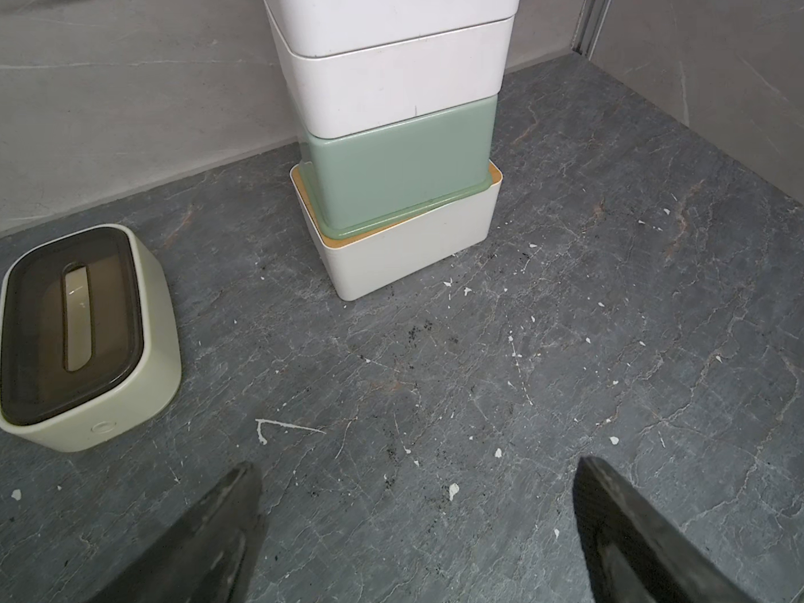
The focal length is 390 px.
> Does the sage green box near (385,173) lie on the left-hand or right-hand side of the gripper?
Left!
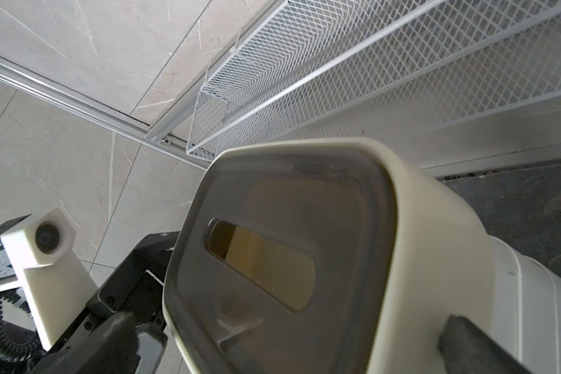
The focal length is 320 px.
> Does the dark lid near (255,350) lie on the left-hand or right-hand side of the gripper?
Left!
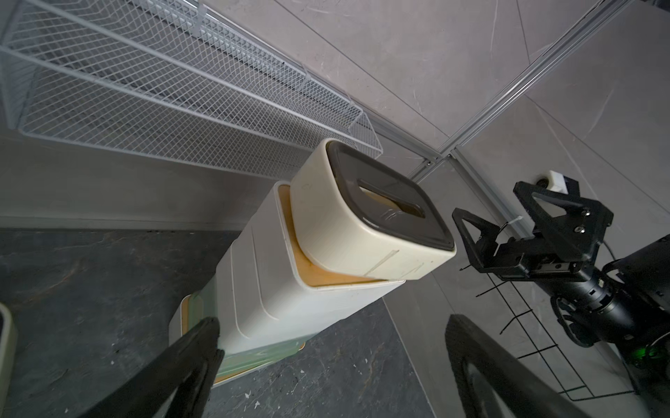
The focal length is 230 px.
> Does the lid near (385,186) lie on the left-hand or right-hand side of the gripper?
Right!
